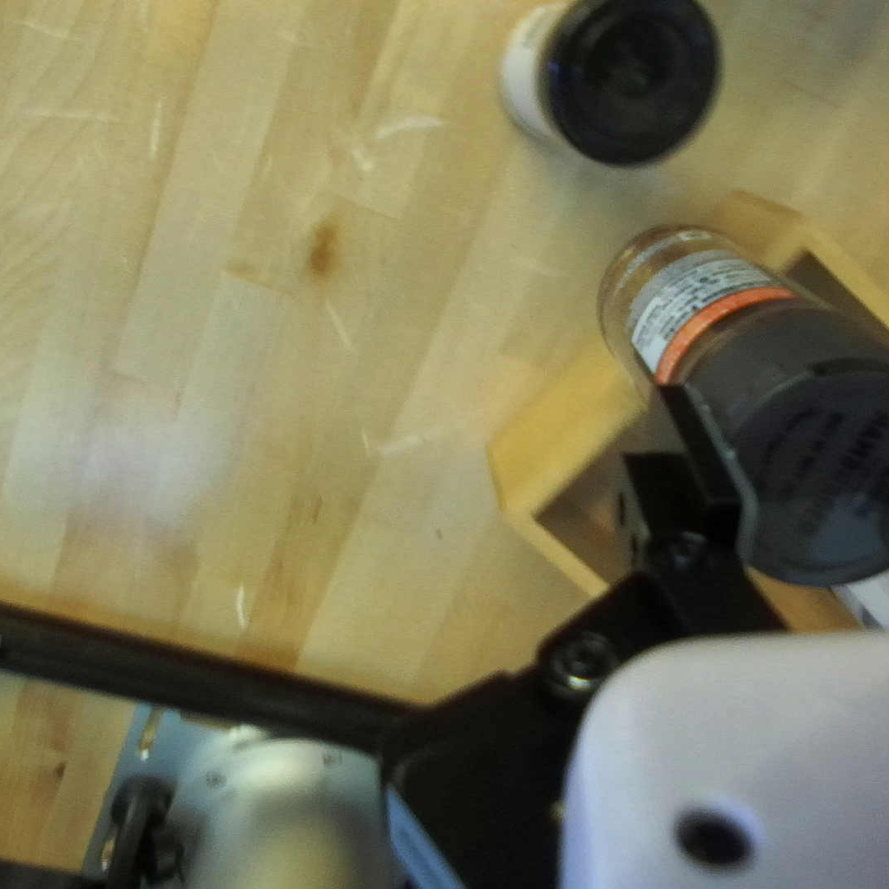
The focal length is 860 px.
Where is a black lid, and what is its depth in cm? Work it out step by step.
Location: (635, 48)
Edges: (542, 82), (716, 82)
Span in the image = 716 - 542 = 174 px
True span: about 4.4 cm
Depth = focal length * true span / span in the image = 860 * 4.4 / 174 = 21.7 cm
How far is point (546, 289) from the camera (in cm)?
34.6
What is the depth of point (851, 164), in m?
0.34
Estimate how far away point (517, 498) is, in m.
0.31
